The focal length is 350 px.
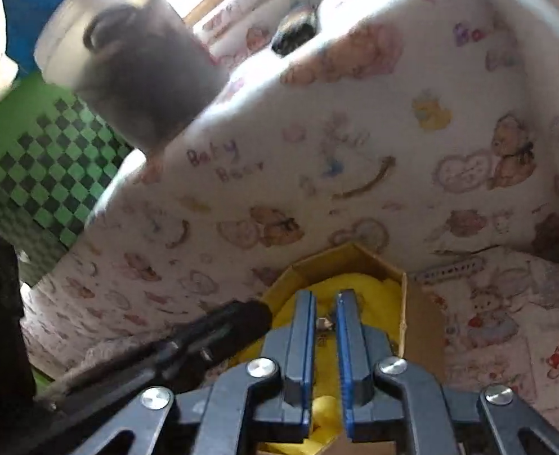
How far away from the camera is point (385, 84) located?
117 millimetres

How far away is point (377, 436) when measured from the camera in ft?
0.214

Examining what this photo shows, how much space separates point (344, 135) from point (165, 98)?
103 mm

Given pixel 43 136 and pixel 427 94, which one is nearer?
pixel 427 94

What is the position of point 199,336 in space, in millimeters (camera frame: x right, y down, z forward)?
(-34, 46, 137)

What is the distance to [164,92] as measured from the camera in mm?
172

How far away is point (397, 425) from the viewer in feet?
0.209

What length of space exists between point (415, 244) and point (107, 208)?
20.0cm

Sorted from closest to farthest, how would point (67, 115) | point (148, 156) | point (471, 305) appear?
point (471, 305), point (148, 156), point (67, 115)

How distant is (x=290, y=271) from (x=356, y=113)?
11.5 centimetres

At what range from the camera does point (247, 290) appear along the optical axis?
0.819ft

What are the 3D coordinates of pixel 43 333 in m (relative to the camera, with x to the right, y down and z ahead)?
(-0.487, 0.216, 0.557)

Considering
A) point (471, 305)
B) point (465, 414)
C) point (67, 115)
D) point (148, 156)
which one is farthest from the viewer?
point (67, 115)

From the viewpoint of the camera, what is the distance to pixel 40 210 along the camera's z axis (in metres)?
0.216

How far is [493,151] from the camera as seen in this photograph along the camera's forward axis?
126 mm

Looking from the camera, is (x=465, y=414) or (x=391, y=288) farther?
(x=391, y=288)

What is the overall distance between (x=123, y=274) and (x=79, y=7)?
21.3cm

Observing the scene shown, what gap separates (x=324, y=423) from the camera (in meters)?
0.122

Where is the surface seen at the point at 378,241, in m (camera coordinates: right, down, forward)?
(0.055, 0.008, 0.187)

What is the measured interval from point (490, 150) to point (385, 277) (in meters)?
0.082

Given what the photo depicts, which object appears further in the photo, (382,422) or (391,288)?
(391,288)

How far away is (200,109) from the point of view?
0.596 feet

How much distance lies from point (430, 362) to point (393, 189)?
81 mm
